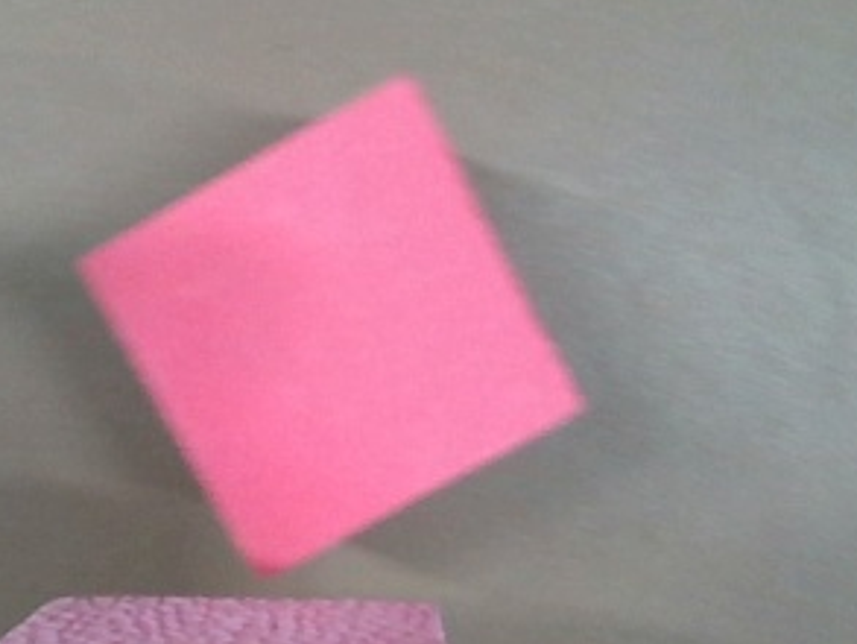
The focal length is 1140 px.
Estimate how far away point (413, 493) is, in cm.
18.0
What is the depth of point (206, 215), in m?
0.176
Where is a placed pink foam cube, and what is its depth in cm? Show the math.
Location: (334, 341)
Endpoints: (163, 421), (496, 242)
Size in pixels = √((496 − 163)² + (421 − 242)²) = 378 px
Actual size ≈ 5.9 cm
Depth = focal length × actual size ÷ size in pixels = 1140 × 5.9 ÷ 378 = 17.8 cm
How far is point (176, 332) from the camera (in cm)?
17.8
